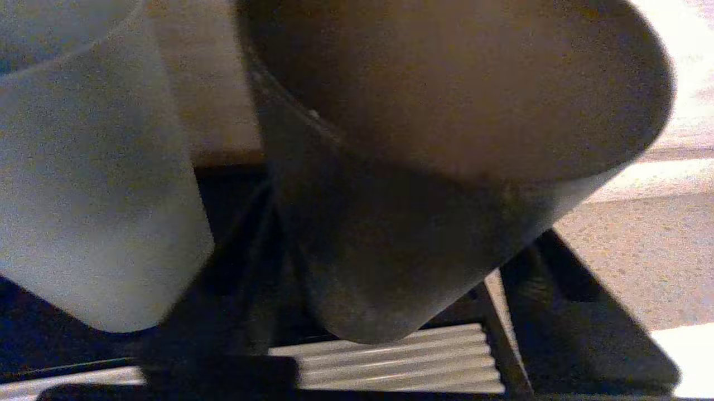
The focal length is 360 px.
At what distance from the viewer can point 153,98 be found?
0.099 m

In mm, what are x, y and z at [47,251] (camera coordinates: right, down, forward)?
(-82, 12, 96)

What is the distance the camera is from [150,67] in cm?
9.7

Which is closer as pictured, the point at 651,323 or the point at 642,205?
the point at 651,323

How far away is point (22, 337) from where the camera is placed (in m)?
0.139

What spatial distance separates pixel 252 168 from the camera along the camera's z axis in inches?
8.35

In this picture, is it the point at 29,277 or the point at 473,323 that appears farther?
the point at 473,323

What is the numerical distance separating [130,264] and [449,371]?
121mm

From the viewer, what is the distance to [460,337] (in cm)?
15.0

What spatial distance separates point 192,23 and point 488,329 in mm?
188

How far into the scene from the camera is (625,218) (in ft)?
0.952

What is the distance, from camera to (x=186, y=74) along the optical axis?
181 mm

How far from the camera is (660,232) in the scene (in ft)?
0.927

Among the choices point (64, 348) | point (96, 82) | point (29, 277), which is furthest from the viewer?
point (64, 348)

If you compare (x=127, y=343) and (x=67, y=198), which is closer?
(x=67, y=198)

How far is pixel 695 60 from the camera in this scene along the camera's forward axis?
22.9 cm

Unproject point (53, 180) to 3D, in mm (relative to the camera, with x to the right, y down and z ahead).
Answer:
(-70, -6, 83)

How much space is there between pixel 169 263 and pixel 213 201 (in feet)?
0.241

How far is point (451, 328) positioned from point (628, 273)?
191 mm

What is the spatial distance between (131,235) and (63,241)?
0.054ft

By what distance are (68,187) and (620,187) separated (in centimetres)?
35.3

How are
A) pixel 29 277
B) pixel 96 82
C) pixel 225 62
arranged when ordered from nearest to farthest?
pixel 96 82, pixel 29 277, pixel 225 62

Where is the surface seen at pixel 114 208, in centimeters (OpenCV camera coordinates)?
(-6.6, 0.0, 9.9)
